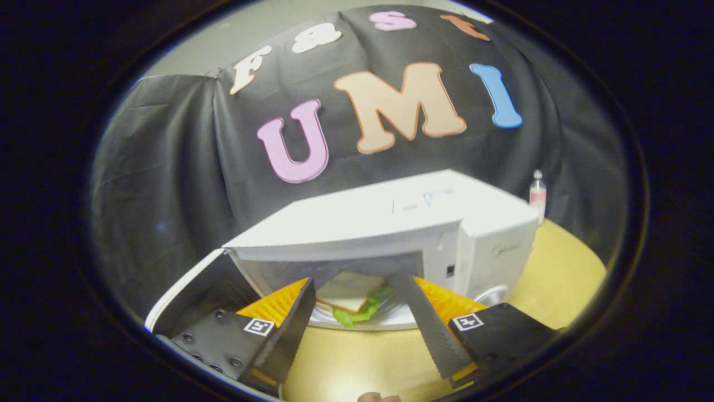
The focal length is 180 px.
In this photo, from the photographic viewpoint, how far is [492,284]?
0.414 ft

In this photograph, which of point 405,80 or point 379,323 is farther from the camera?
point 405,80

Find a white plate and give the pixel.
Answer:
[385,319]

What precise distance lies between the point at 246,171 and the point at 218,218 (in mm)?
284

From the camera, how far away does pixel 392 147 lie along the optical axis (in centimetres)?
49.3

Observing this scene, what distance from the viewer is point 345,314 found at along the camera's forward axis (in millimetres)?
255

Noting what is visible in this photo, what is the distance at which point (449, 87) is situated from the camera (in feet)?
1.261

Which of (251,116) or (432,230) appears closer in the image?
(432,230)

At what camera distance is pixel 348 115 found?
1.590 ft

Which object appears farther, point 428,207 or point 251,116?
point 251,116

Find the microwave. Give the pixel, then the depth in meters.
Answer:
(390, 218), 0.200 meters

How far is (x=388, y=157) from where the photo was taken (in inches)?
19.93

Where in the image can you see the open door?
(189, 296)

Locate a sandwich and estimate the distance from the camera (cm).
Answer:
[351,298], 27.3 cm

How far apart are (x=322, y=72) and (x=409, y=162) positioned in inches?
18.46

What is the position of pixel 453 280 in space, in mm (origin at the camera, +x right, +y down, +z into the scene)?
(110, 98, 169)

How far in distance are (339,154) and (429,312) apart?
524 mm

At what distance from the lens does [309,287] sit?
126 millimetres

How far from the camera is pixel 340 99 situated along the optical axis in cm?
47.0

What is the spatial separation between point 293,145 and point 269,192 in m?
0.226

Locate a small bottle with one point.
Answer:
(538,192)

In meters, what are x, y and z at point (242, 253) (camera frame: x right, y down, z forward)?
(-0.164, 0.079, 0.208)
